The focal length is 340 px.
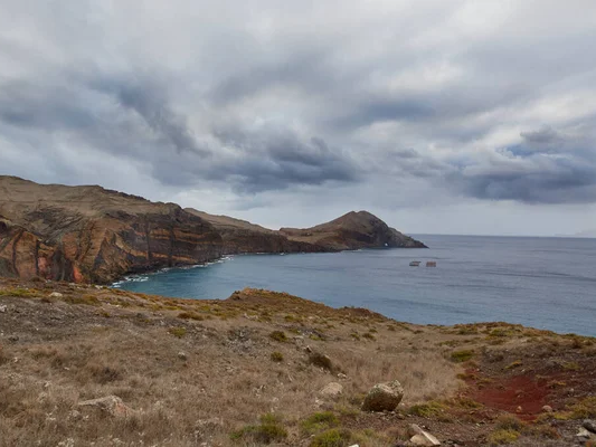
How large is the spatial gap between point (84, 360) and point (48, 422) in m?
6.35

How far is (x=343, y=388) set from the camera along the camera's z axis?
48.8 ft

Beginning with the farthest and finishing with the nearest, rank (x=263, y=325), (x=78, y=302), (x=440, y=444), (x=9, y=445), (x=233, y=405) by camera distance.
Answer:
1. (x=263, y=325)
2. (x=78, y=302)
3. (x=233, y=405)
4. (x=440, y=444)
5. (x=9, y=445)

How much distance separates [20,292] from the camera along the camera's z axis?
837 inches

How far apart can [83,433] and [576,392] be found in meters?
18.4

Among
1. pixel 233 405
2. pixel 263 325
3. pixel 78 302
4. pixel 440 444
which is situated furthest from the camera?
pixel 263 325

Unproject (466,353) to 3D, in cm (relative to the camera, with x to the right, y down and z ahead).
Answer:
(1279, 995, 2655)

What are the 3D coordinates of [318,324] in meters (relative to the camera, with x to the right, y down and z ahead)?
(1.94, 10.11, 34.07)

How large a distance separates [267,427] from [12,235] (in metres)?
91.2

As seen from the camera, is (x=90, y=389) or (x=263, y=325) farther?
(x=263, y=325)

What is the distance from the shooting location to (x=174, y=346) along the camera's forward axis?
16761mm

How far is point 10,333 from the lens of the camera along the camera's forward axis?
1421 cm

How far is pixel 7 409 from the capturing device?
7440mm

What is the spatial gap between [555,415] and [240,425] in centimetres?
1058

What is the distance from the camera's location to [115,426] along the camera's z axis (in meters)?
7.86

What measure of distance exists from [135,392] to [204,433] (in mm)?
3608

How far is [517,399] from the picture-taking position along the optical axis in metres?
16.2

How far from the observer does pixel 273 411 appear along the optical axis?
35.2 ft

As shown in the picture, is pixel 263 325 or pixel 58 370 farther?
pixel 263 325

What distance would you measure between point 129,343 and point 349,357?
1327 cm

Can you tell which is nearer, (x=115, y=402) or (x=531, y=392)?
(x=115, y=402)

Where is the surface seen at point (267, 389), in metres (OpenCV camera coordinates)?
(-1.23, 6.66, 13.61)

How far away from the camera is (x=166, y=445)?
23.8 feet
